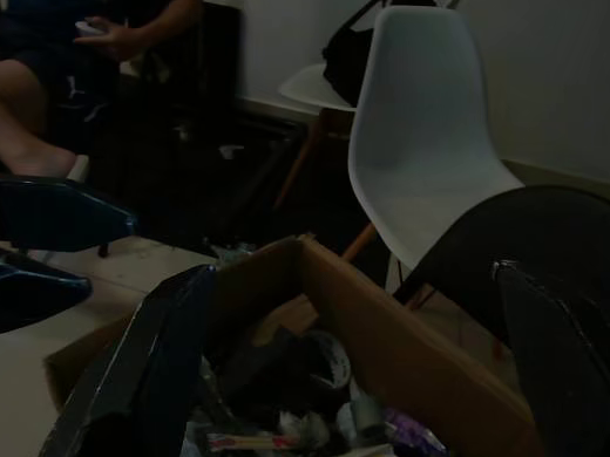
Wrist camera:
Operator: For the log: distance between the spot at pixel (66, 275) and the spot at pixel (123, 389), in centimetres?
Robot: 7.8
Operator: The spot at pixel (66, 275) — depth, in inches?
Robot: 5.3
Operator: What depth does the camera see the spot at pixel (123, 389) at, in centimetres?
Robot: 6.9
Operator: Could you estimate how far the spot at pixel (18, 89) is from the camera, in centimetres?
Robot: 90.7
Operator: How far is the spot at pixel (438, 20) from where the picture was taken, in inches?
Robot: 37.9
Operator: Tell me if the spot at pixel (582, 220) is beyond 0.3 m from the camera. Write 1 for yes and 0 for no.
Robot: 1
